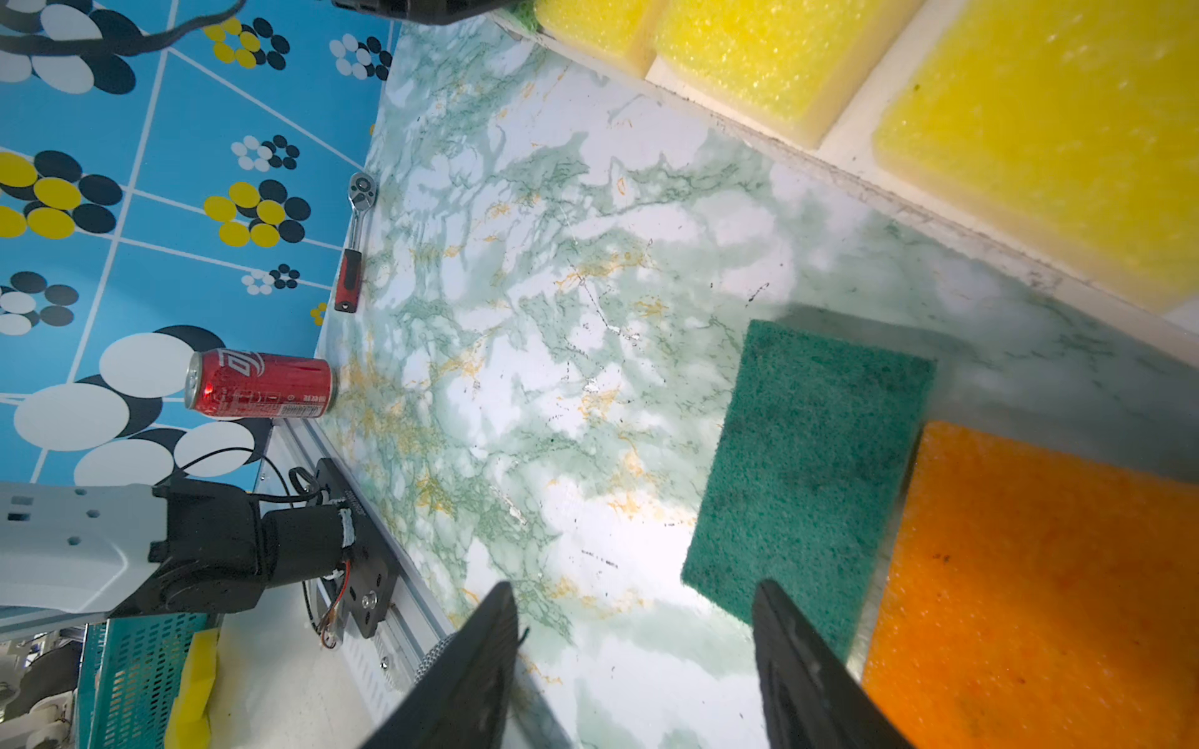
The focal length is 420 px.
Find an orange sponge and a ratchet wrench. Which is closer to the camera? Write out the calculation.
Orange sponge: at (1038, 584), depth ~ 12.3 cm
Ratchet wrench: at (352, 256), depth ~ 48.2 cm
Comparison: 12.3 < 48.2
Closer: orange sponge
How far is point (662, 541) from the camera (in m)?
0.22
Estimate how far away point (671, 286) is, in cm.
23.6
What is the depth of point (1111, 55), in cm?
8.0
